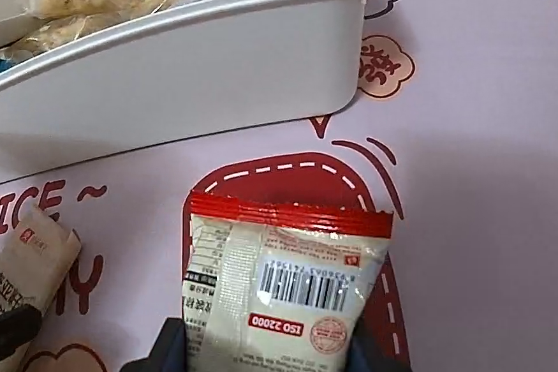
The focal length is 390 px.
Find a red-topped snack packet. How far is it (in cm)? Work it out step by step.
Position in the image: (279, 279)
Edges: (184, 318), (350, 335)
Size in pixels = sqrt((350 - 184)^2 + (335 - 318)^2) = 167 px
Physical size: about 5.1 cm
Distance = focal length * physical size / size in pixels = 390 * 5.1 / 167 = 11.9 cm
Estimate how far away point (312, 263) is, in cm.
11.6
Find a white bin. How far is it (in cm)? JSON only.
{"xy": [275, 55], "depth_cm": 15.8}
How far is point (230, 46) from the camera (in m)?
0.15
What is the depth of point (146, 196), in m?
0.21
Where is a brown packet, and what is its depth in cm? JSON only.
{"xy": [31, 265], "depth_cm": 18.4}
